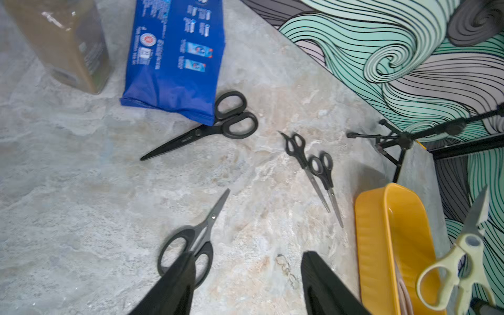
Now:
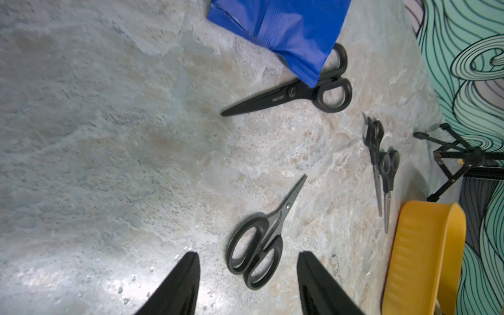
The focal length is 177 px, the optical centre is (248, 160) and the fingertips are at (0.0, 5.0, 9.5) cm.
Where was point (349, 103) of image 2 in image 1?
[257, 128]
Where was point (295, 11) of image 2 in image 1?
[178, 85]
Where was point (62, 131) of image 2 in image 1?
[23, 193]
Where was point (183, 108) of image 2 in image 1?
[110, 162]
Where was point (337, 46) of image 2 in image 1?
[235, 93]
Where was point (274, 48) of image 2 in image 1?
[173, 109]
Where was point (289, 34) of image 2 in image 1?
[180, 99]
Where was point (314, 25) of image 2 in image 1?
[194, 89]
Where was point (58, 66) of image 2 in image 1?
[21, 156]
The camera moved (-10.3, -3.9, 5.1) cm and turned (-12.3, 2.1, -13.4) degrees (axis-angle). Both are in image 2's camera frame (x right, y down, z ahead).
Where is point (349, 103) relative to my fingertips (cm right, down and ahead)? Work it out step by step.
In image 1: (257, 128)
Lens distortion: small
Without the rotation = (257, 128) rotated by (12.3, -2.1, 13.4) degrees = (263, 89)
Disparity in x = 263 - 349 = -86 px
Pixels from centre = 263 - 248 = 15 px
Depth = (focal length × move right - pixels from centre × move ahead) / disparity = (177 × (-10.3) - 15 × 5.1) / (-86) = (-1823.1 - 76.5) / (-86) = -1899.6 / (-86) = 22.1 cm
Right of the camera ≈ 12.6 cm
Down from the camera ≈ -6.7 cm
Offset = (right, down, depth) - fingertips = (12.6, -6.7, 22.1) - (0.0, 5.0, 9.5) = (12.6, -11.7, 12.6) cm
Would the fingertips close on that exact spot? no
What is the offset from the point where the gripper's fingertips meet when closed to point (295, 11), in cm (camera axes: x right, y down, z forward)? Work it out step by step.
In image 1: (178, 85)
Lens distortion: small
Without the rotation = (178, 85) rotated by (12.3, -2.1, 13.4) degrees = (187, 15)
Disparity in x = 187 - 295 = -108 px
Pixels from centre = 187 - 248 = -61 px
Depth = (focal length × move right - pixels from centre × move ahead) / disparity = (177 × (-10.3) - (-61) × 5.1) / (-108) = (-1823.1 - (-311.1)) / (-108) = -1512 / (-108) = 14.0 cm
Right of the camera ≈ 3.7 cm
Down from the camera ≈ -11.1 cm
Offset = (right, down, depth) - fingertips = (3.7, -11.1, 14.0) - (0.0, 5.0, 9.5) = (3.7, -16.1, 4.5) cm
Would the fingertips close on that exact spot? no
